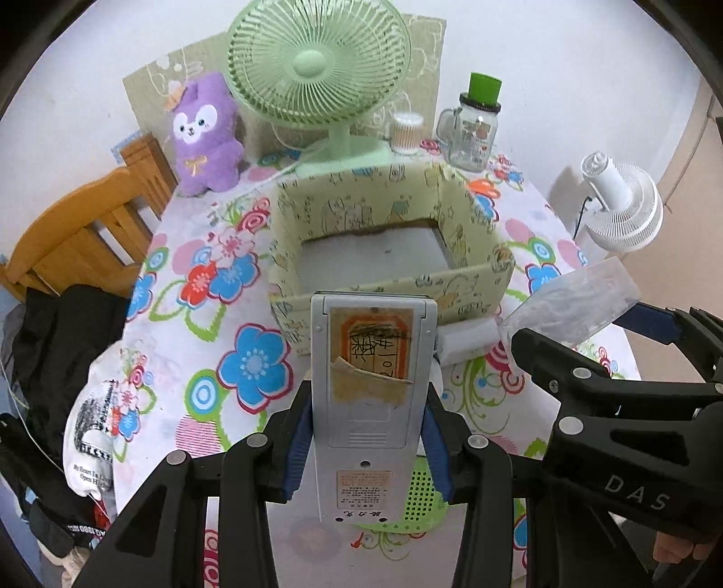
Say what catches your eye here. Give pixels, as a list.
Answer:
- wooden chair [86, 231]

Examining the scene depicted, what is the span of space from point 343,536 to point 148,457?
22.2 centimetres

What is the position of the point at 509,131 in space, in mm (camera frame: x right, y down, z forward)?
(344, -438, 486)

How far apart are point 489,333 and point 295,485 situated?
0.694ft

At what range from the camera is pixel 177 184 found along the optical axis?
0.443 m

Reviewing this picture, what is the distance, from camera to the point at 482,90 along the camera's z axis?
296 mm

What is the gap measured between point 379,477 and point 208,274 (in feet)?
1.076

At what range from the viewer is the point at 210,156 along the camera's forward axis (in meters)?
0.351

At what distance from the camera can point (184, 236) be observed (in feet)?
1.178

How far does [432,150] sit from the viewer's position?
0.466 meters

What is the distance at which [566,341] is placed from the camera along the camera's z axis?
100mm

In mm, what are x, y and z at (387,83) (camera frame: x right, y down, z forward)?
(27, -268, 237)

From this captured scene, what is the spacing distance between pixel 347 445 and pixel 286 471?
3.7 cm

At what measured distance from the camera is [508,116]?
1.468ft

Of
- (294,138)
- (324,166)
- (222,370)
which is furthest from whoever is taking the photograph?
(294,138)

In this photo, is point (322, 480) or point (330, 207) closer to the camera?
point (322, 480)

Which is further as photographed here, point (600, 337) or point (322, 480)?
point (600, 337)

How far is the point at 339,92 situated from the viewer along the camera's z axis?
23.5 cm
